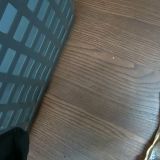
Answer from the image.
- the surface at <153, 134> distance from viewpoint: 0.281 m
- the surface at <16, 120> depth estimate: 0.247 m
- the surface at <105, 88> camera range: 0.314 m
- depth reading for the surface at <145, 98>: 0.292 m
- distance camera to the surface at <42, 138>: 0.335 m
